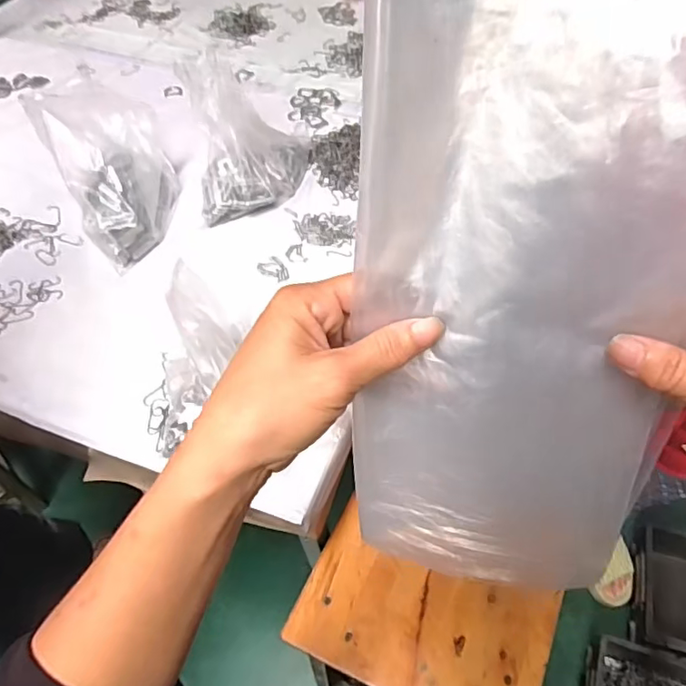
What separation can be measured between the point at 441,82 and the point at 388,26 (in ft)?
0.089

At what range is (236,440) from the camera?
0.751 ft

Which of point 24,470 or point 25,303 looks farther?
point 24,470

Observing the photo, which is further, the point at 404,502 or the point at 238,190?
the point at 238,190

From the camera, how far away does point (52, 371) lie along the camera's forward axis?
2.439 feet

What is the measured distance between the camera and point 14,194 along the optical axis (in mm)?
938

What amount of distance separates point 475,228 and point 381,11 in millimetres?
87

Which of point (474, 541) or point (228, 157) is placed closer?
point (474, 541)

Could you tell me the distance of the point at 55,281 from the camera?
82.1cm

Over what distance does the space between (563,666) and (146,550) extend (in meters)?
1.243

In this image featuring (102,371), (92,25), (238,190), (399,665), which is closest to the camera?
(399,665)

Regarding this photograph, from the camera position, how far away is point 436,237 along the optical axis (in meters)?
0.237

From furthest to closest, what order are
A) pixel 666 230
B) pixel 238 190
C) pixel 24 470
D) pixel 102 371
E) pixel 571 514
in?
1. pixel 24 470
2. pixel 238 190
3. pixel 102 371
4. pixel 571 514
5. pixel 666 230

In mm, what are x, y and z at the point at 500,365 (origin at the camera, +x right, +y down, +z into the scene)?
(74, 11, 252)

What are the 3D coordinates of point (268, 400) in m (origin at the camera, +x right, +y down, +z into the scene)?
(-0.030, 0.024, 0.229)

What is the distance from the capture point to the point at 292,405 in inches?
9.05

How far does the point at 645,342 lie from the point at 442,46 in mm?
142

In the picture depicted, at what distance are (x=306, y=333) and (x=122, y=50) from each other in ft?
3.998

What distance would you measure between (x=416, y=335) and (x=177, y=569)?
5.65 inches

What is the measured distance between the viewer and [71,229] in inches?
34.88

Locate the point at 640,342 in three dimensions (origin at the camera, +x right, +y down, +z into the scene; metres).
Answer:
(0.125, 0.000, 0.224)

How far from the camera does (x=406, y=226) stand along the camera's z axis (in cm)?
23.5

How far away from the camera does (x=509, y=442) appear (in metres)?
0.270
